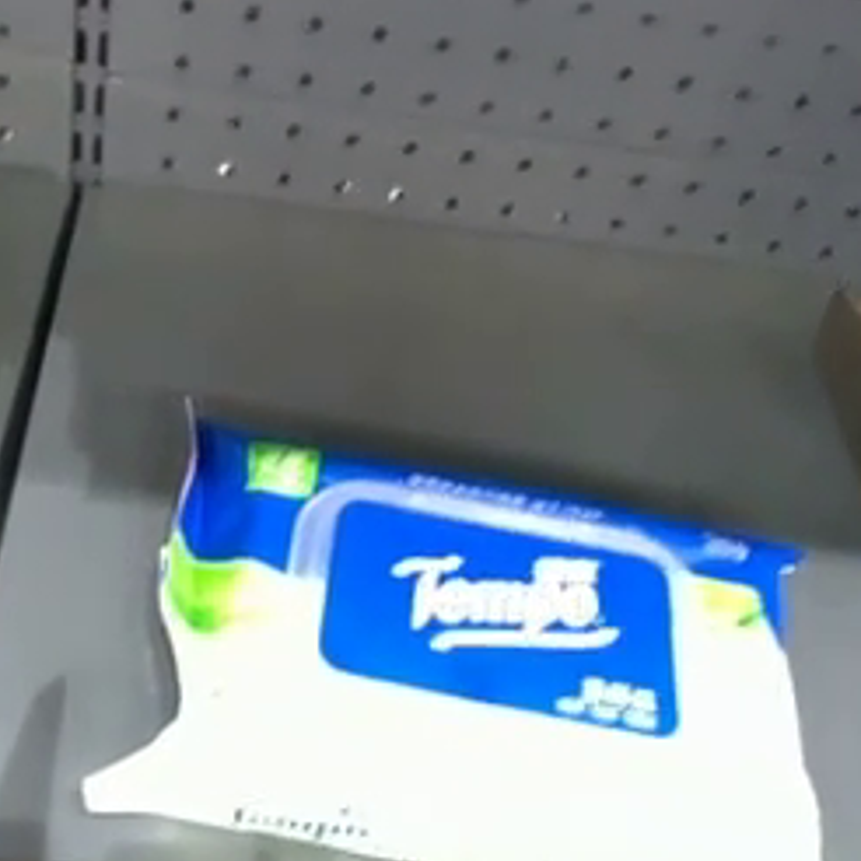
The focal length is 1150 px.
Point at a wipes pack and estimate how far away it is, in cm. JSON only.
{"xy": [481, 663], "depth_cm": 29.8}
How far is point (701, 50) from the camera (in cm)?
44.5
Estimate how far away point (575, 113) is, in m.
0.47
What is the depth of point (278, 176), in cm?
50.0
